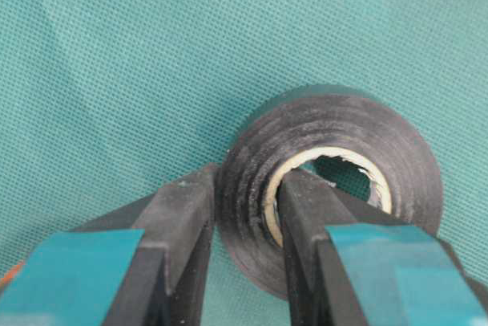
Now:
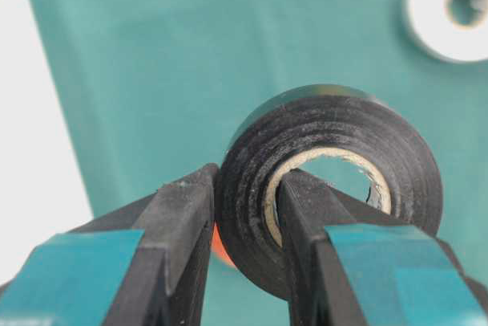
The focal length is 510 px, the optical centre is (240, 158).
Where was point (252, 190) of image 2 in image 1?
moved
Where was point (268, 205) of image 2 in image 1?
moved
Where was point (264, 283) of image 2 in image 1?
moved
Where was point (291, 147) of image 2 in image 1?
moved
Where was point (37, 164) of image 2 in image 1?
out of view
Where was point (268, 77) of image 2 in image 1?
[47, 31]
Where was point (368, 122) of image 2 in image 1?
moved
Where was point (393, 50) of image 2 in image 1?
out of view
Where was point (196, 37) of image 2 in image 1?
out of view
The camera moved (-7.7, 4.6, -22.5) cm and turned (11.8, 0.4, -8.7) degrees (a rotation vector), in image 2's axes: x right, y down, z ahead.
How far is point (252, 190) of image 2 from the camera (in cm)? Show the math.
In image 1: it moved, so can't triangulate
Estimated depth ≈ 14.7 cm
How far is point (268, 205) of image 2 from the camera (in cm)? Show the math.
In image 1: it moved, so can't triangulate
Estimated depth ≈ 14.8 cm
